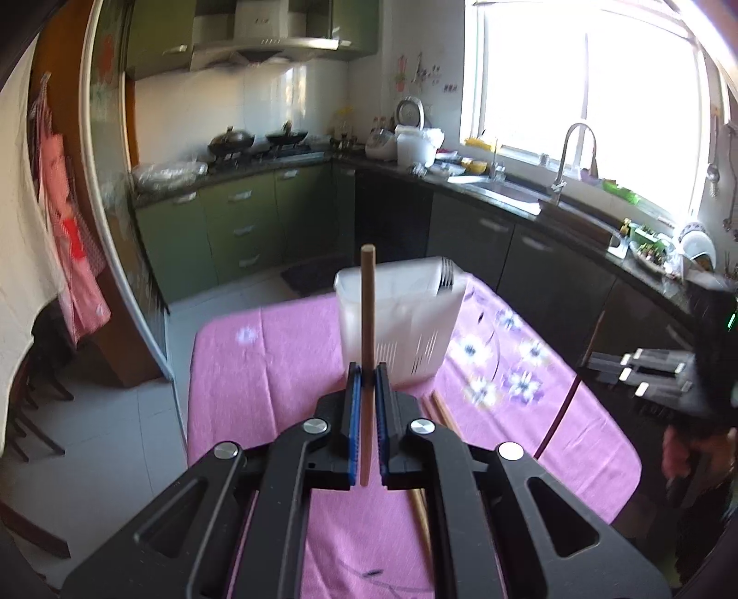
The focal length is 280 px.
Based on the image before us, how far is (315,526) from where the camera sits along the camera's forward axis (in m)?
0.225

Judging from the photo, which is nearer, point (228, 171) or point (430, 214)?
point (430, 214)

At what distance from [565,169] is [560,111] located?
345 millimetres

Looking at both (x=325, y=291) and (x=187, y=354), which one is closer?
(x=187, y=354)

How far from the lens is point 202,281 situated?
162.8 cm

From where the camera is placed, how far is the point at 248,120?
5.423ft

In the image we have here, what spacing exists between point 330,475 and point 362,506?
25.3 centimetres

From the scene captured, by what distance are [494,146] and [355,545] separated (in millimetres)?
1670

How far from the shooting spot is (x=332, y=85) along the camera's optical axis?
1.851 metres

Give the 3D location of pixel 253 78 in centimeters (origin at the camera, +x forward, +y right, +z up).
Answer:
(147.5, -82.4, 164.8)

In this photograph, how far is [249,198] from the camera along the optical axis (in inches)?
60.42

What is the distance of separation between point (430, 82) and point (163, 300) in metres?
2.260

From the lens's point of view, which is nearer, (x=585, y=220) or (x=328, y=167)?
(x=585, y=220)

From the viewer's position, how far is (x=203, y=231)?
1459 millimetres

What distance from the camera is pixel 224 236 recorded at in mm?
1564

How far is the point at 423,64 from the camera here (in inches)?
53.93

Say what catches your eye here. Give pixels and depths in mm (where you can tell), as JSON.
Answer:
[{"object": "light wooden chopstick", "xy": [368, 314]}, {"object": "fork", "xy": [446, 270], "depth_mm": 344}]

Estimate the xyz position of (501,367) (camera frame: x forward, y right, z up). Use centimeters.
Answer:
(41.0, 21.6, -10.4)
